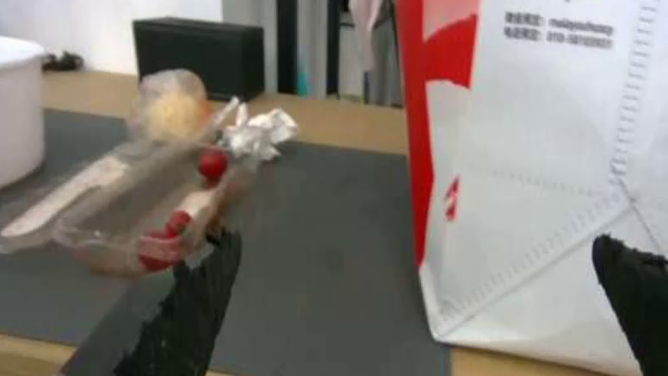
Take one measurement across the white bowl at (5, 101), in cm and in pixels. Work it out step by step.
Physical size: about 16.3 cm
Endpoints: (5, 37), (5, 184)
Size in the image = 184 - 37 = 147 px
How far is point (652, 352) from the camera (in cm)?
9.8
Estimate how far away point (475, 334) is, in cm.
28.9
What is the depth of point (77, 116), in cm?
63.3
